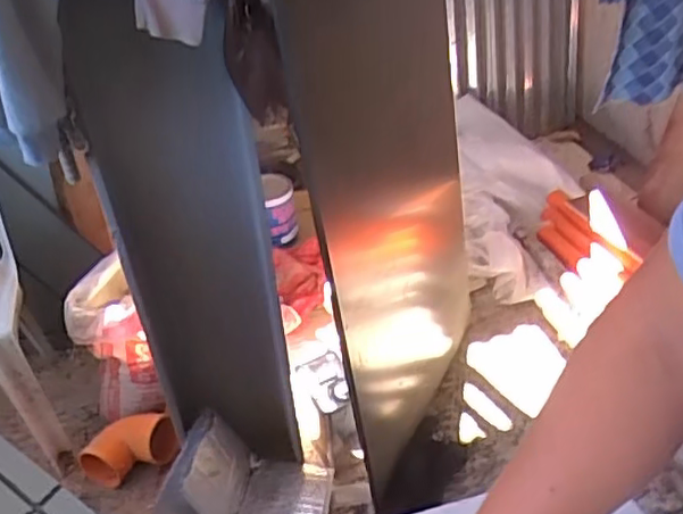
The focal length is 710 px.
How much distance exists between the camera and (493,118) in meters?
2.442

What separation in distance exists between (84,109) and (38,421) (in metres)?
0.871

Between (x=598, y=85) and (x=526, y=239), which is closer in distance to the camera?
(x=526, y=239)

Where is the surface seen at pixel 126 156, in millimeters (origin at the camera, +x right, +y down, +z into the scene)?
(-349, -163, 1156)

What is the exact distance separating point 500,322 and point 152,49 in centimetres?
131.7

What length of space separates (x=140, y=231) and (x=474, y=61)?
1411 mm

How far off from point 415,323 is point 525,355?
31.3 cm

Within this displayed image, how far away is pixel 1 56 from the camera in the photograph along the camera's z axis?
0.788 metres

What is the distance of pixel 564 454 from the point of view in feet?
1.555

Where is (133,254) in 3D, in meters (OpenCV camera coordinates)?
(-0.392, -0.005, 1.340)

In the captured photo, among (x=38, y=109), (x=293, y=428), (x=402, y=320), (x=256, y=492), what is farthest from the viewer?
(x=402, y=320)

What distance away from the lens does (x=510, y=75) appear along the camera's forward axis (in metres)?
2.444

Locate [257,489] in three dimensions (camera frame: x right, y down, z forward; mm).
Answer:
(-185, 511, 1564)

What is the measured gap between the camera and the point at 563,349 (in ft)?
6.117

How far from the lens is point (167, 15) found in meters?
0.881

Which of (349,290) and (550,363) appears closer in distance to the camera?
(550,363)

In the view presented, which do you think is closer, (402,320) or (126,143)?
(126,143)

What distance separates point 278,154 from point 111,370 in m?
1.156

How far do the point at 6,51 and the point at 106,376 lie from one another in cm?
107.3

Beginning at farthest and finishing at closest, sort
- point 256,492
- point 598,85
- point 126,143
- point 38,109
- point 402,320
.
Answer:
point 598,85
point 402,320
point 256,492
point 126,143
point 38,109

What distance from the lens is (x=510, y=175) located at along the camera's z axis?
2.281 m

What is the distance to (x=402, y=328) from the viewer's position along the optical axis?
1.996m

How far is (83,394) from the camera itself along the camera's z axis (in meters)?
1.848
